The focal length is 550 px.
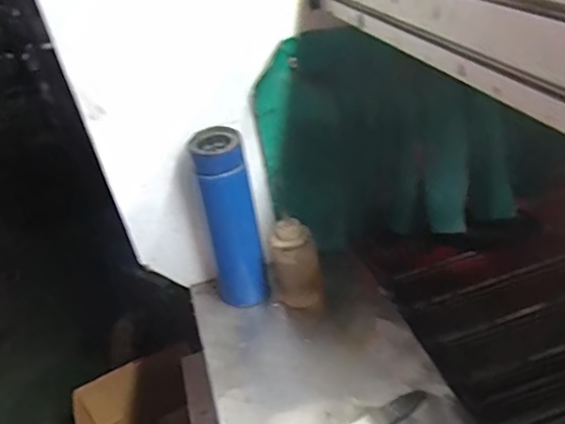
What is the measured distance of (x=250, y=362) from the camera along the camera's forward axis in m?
0.63

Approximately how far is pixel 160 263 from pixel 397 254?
32.6 centimetres

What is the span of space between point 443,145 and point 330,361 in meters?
0.32

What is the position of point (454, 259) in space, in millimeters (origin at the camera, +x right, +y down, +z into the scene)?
(234, 65, 744)

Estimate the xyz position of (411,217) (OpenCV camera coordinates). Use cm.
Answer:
(17.7, 0.7, 74.7)

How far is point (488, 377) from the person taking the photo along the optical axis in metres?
0.59

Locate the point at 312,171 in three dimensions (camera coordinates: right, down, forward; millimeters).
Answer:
(39, -53, 726)

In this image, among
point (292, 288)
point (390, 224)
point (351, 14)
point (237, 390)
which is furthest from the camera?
point (390, 224)

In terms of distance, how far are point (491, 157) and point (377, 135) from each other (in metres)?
0.15

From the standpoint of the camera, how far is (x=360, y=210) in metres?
0.75

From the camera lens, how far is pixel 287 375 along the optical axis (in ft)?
1.99

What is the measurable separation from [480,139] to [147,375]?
85.7 cm

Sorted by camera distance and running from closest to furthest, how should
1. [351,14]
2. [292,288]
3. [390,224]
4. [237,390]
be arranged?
[351,14] < [237,390] < [292,288] < [390,224]

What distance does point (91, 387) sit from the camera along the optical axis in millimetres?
1143

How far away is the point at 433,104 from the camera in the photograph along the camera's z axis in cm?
69.5

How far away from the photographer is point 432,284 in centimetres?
70.7

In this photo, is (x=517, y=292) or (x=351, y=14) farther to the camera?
(x=517, y=292)

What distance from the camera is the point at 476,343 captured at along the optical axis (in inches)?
24.75

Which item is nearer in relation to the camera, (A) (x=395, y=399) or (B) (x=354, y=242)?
(A) (x=395, y=399)

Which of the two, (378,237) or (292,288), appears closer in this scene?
(292,288)

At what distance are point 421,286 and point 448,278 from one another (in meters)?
0.04

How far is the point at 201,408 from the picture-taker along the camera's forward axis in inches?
28.33

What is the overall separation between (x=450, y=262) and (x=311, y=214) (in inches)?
7.87
